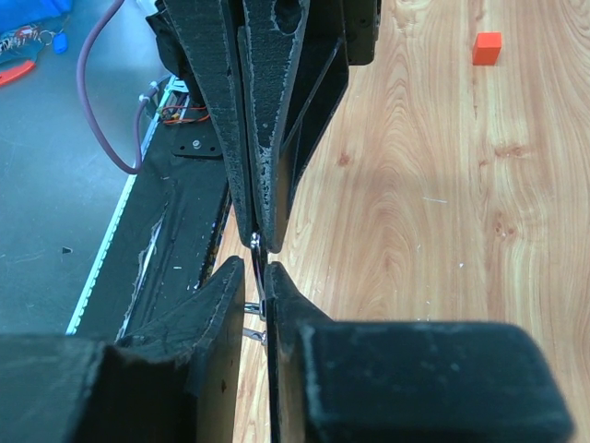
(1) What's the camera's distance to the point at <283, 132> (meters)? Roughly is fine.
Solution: 0.12 m
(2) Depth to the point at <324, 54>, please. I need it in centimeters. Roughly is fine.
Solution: 14 cm
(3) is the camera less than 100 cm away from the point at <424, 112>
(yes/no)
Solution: yes
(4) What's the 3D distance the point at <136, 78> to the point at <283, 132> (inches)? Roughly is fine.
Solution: 21 in
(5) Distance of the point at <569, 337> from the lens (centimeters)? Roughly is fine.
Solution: 33 cm
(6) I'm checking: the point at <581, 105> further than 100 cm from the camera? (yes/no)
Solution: no
